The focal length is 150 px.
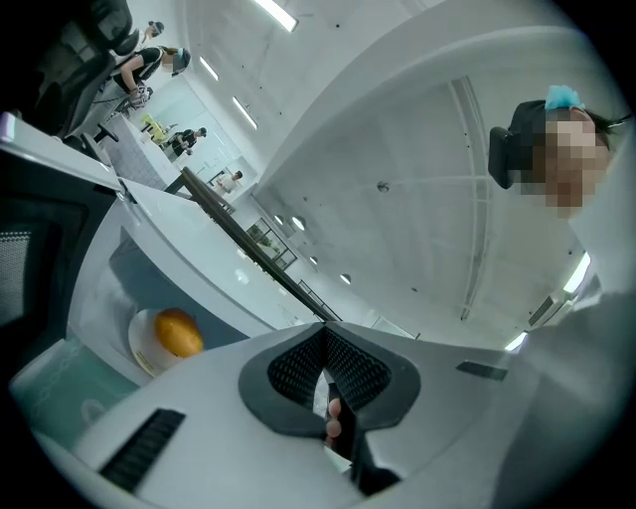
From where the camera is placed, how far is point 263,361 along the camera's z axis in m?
0.059

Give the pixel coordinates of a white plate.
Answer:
(138,346)

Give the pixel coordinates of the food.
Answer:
(179,334)
